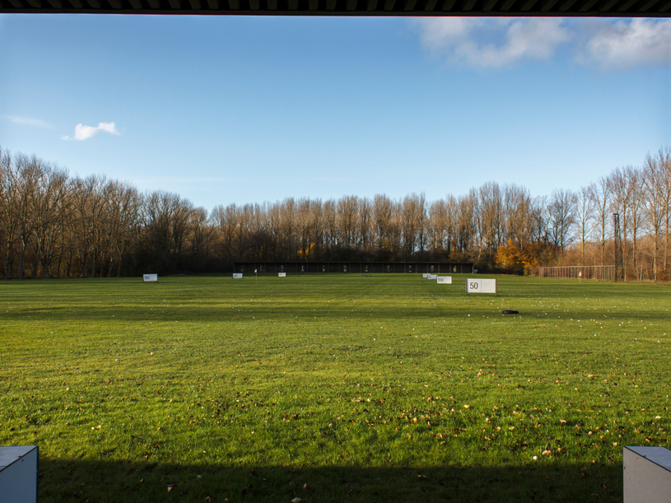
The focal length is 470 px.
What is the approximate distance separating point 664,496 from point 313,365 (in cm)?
618

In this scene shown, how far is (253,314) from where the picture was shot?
645 inches

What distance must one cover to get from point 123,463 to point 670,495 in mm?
3964

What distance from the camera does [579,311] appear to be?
61.5 ft

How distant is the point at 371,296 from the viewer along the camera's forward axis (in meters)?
26.2

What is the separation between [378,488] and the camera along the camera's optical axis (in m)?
3.76

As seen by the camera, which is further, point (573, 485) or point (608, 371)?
point (608, 371)

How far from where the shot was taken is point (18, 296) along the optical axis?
24269mm

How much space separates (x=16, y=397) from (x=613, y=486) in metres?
6.70

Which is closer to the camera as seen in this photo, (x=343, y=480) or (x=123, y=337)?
(x=343, y=480)

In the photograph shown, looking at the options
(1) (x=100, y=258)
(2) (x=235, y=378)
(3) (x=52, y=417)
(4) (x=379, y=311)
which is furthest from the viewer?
(1) (x=100, y=258)

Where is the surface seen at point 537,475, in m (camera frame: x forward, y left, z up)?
(4.07, -1.70, -1.90)

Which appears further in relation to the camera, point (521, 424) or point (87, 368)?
point (87, 368)

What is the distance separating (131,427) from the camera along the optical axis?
192 inches

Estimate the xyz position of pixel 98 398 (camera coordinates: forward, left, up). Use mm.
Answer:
(5920, 3110, -1920)

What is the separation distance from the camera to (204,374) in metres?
7.39

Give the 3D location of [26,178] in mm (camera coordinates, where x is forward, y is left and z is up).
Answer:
(59980, 41425, 9807)

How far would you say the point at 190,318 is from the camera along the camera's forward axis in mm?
15159

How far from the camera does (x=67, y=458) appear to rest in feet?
13.5

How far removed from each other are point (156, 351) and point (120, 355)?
0.70 m

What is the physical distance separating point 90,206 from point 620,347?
74.9 m

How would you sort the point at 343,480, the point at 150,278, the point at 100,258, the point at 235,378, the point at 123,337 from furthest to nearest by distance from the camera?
the point at 100,258, the point at 150,278, the point at 123,337, the point at 235,378, the point at 343,480

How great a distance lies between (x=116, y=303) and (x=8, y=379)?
14.7m
